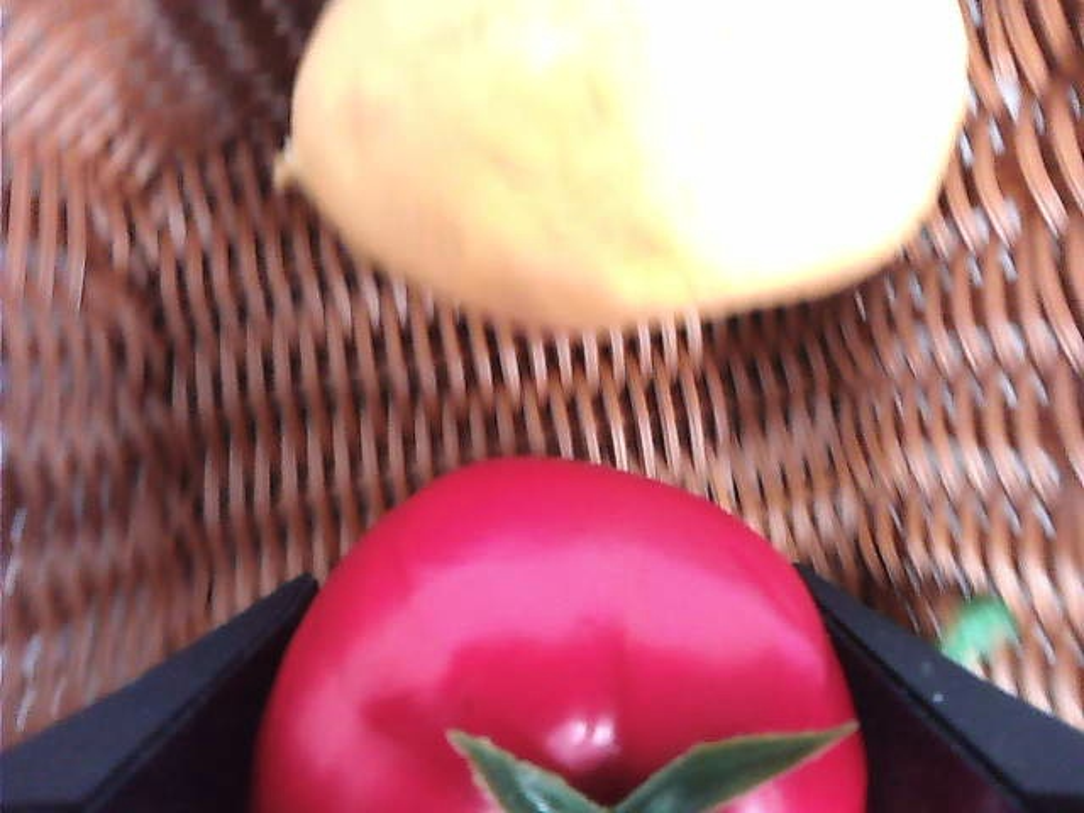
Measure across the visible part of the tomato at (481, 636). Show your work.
True size ≈ 6.2 cm
Edges: (295, 636), (825, 636)
Size in pixels = 825 - 295 = 530 px
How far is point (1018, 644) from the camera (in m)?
0.129
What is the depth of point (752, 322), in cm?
15.3
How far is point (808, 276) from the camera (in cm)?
10.4
